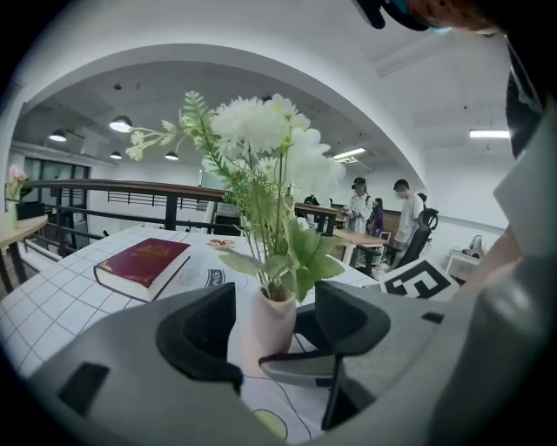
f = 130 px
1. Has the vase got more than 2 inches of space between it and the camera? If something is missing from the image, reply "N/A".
Yep.
